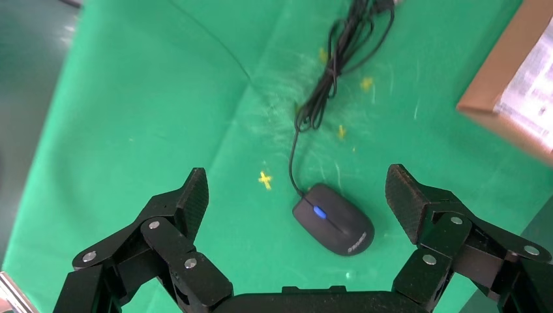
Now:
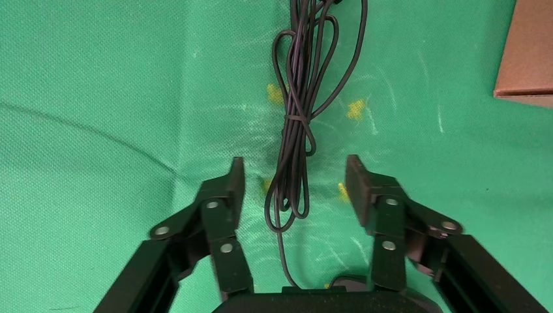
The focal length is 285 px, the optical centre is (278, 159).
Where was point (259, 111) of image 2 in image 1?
[310, 61]
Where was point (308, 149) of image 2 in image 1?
[330, 94]
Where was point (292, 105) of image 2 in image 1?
[330, 64]
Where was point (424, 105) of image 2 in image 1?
[409, 96]
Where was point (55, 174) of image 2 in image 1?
[188, 55]
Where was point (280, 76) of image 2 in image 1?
[329, 45]
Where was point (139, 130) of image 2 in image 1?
[240, 47]
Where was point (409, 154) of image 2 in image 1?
[389, 124]
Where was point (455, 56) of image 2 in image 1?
[440, 72]
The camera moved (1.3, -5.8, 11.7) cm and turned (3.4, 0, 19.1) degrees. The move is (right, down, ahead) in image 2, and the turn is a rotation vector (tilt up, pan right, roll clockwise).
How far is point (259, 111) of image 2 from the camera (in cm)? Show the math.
Match in image 1: (310, 61)
Lens distortion: small
Without the rotation = (310, 61) rotated by (-3.4, 0, -19.1) degrees = (279, 74)
Disparity in y = 74 − 111 = -37 px
Pixels from centre = 74 − 159 = -85 px
Depth = (focal length × move down − pixels from centre × move ahead) / disparity = (285 × (-5.8) − (-85) × 11.7) / (-37) = (-1653 − (-994.5)) / (-37) = -658.5 / (-37) = 17.8 cm
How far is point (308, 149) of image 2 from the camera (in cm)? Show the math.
Match in image 1: (330, 94)
Lens distortion: small
Without the rotation = (330, 94) rotated by (-3.4, 0, -19.1) degrees = (308, 98)
Disparity in y = 98 − 149 = -51 px
Pixels from centre = 98 − 159 = -61 px
Depth = (focal length × move down − pixels from centre × move ahead) / disparity = (285 × (-5.8) − (-61) × 11.7) / (-51) = (-1653 − (-713.7)) / (-51) = -939.3 / (-51) = 18.4 cm
